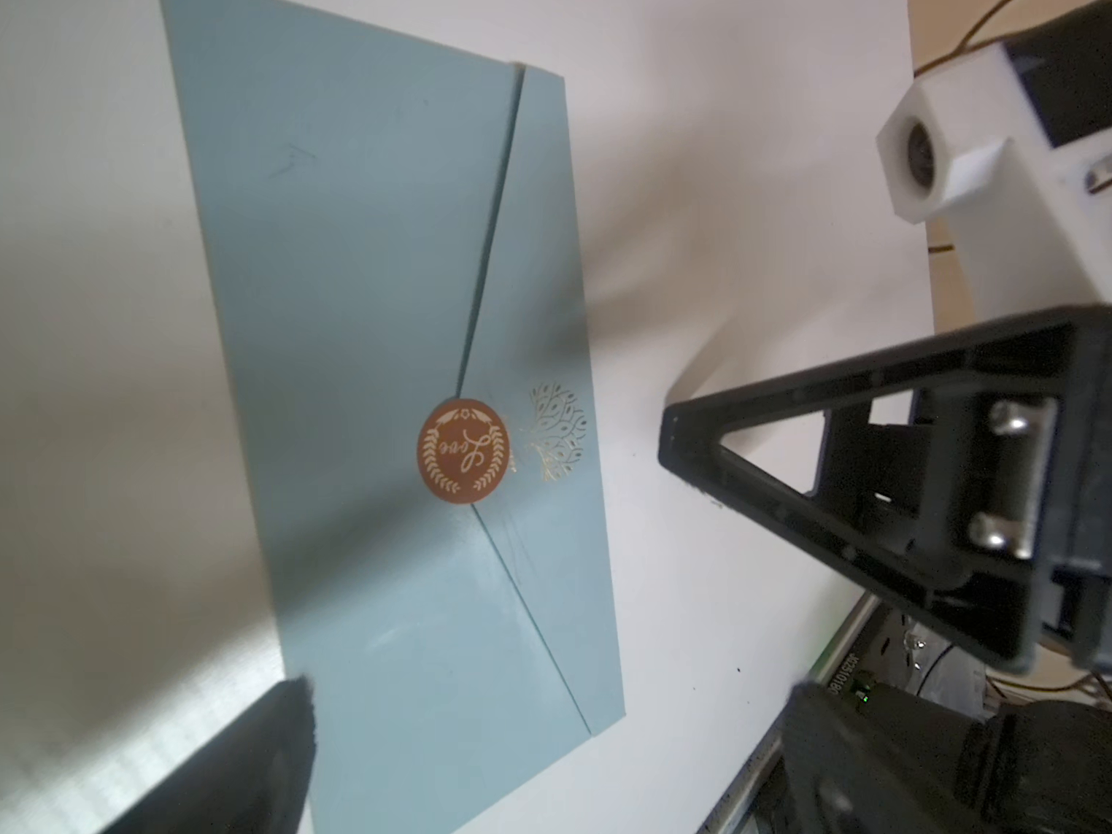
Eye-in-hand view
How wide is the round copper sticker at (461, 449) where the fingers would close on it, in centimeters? 2.9 cm
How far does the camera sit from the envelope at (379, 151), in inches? 5.1 in
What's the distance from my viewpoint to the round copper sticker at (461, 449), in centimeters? 14.8 cm
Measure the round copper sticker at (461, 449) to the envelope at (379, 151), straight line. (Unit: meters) 0.079 m
